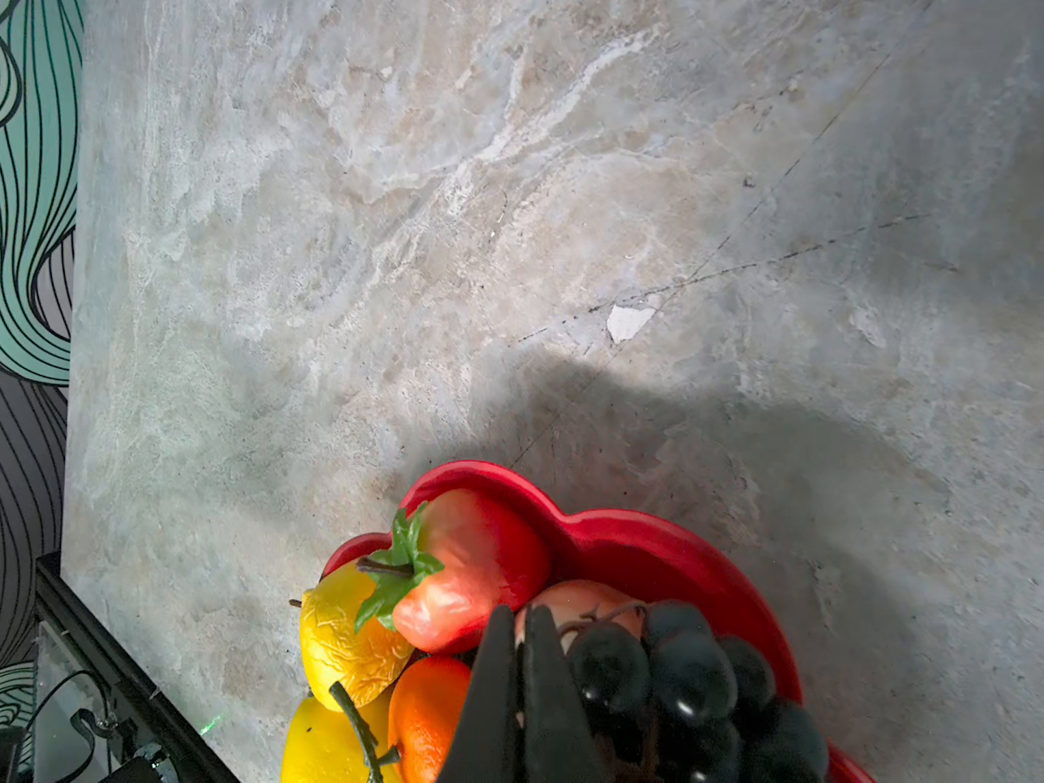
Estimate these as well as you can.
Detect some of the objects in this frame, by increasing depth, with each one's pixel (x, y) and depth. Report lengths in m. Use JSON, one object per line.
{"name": "red plastic tray", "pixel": [647, 557], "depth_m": 0.153}
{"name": "orange fruit", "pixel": [426, 706], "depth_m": 0.157}
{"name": "yellow fruit", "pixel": [366, 661], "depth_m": 0.182}

